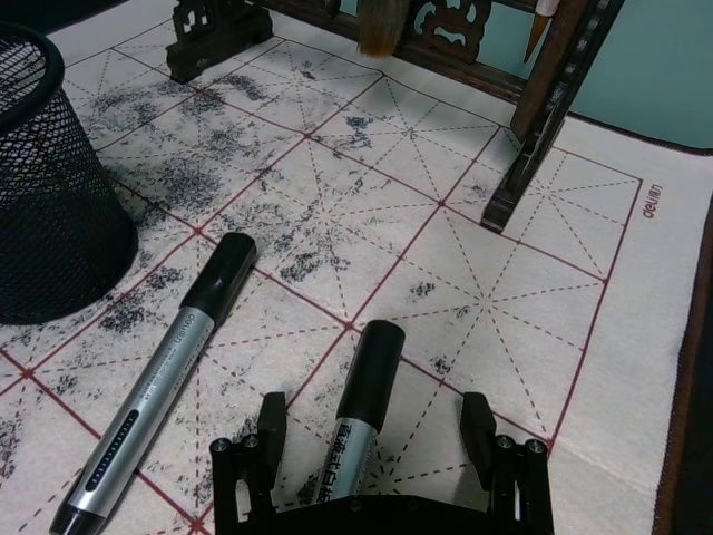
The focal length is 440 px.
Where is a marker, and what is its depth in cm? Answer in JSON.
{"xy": [95, 493], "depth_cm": 14.6}
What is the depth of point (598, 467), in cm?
17.2
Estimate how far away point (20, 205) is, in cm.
15.7
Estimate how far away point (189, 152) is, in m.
0.270
